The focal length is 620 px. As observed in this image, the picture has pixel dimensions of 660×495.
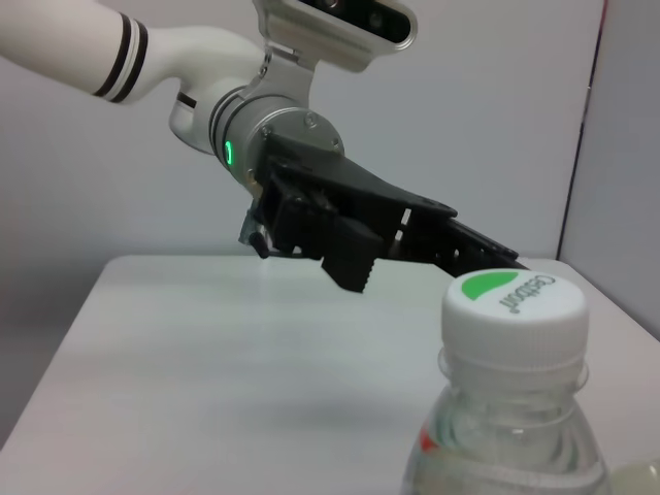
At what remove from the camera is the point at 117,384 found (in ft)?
1.738

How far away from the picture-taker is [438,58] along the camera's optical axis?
2.452 ft

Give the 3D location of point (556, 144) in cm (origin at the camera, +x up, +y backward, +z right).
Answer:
(13.3, -80.6, 28.1)

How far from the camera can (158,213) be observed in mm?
782

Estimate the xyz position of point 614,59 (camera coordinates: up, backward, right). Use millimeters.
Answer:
(221, -735, 323)

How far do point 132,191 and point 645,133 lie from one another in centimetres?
59.2

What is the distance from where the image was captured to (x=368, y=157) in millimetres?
785

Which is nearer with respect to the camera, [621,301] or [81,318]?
[81,318]

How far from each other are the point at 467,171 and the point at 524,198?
0.089 meters

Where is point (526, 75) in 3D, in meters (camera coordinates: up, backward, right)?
(0.211, -0.767, 0.231)

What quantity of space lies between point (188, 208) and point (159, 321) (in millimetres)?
194

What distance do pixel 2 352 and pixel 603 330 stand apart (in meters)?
0.744

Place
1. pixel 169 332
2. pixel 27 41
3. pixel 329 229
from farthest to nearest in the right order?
pixel 169 332, pixel 27 41, pixel 329 229

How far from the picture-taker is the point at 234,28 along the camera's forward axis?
2.325 feet

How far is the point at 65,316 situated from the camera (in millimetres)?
820

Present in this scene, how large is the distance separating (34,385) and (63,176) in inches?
11.96

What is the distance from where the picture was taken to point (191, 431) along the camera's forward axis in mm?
477

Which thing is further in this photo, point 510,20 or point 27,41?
point 510,20

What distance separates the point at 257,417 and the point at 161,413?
0.075m

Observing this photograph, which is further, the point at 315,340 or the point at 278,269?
the point at 278,269

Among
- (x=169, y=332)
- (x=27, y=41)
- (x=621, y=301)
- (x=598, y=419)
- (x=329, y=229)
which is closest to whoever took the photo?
(x=329, y=229)

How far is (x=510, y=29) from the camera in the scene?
743 mm

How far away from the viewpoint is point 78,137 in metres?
0.736
